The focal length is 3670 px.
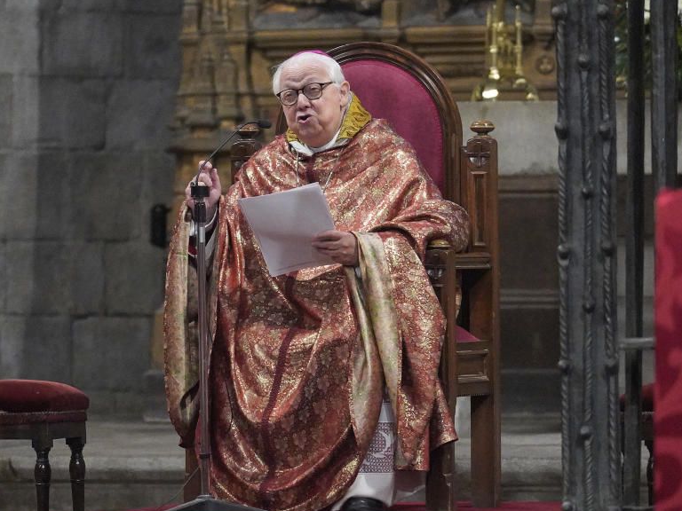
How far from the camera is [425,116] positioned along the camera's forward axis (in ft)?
33.0

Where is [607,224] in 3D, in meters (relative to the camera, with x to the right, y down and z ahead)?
(0.50, -0.06, 6.91)

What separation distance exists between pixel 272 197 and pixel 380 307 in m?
0.40

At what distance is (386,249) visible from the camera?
9094 mm

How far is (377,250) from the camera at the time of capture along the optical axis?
907 cm

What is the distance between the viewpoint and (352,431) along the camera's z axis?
902 cm

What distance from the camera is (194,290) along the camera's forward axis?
939 cm

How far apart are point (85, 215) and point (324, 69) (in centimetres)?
860

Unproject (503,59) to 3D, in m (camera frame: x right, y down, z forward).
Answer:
(0.66, -0.80, 15.04)

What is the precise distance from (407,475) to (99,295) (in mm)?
8842

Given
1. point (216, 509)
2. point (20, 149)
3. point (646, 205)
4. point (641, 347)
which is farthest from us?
point (20, 149)

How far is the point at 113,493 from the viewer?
12316mm

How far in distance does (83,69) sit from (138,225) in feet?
2.66

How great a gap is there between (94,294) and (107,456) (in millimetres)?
5506

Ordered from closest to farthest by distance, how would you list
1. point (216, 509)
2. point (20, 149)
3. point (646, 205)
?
point (216, 509), point (646, 205), point (20, 149)

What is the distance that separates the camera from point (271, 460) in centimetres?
925

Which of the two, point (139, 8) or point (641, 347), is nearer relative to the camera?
point (641, 347)

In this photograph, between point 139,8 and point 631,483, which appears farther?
point 139,8

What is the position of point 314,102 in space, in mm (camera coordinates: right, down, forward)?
(-68, -399, 9563)

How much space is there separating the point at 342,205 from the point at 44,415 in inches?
40.3

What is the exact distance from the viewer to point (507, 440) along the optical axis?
12.5 m

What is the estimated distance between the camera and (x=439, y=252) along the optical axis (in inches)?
363

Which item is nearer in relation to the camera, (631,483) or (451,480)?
(631,483)
